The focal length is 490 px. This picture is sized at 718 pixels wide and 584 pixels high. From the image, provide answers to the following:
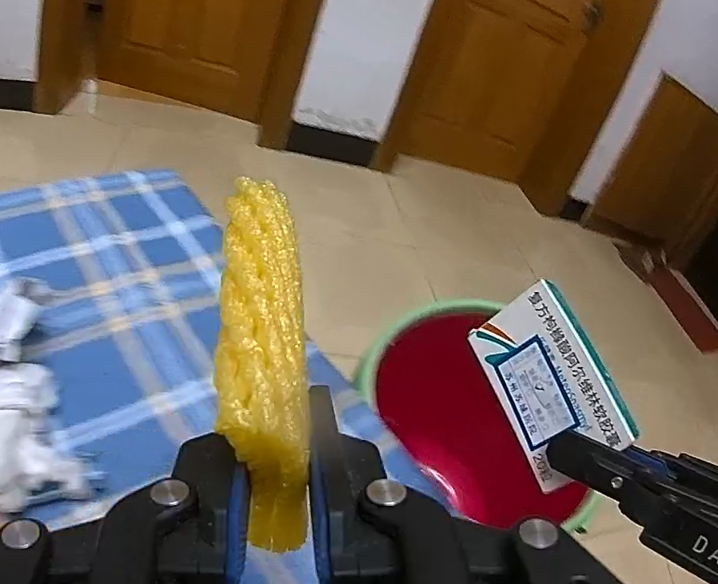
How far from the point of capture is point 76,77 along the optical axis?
5.229 feet

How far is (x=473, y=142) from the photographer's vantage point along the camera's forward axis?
7.105 ft

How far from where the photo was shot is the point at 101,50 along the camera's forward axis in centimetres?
171.0

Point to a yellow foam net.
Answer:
[258, 339]

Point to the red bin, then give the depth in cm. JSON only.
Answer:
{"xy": [440, 423], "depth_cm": 57.2}

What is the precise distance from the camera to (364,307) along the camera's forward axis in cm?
127.8

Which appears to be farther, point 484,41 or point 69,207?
point 484,41

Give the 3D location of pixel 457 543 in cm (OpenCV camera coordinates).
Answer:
(1.6, 3.8, 6.7)

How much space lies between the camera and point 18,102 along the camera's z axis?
4.665 ft

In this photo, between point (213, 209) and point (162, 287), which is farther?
point (213, 209)

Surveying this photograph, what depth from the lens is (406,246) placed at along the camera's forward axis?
1573 millimetres

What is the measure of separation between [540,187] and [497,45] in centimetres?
71.5

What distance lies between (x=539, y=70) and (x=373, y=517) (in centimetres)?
230.2

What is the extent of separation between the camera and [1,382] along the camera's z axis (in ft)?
0.632

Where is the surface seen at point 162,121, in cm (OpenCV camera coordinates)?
(-73.3, -65.1, 168.2)

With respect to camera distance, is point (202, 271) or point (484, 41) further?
point (484, 41)

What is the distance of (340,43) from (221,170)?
0.610m

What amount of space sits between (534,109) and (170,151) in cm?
162.2

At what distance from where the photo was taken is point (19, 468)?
172 millimetres

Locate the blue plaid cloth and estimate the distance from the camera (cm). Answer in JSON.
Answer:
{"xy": [100, 254], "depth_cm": 33.0}

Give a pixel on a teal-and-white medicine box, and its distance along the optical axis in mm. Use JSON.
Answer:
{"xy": [550, 378], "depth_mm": 213}
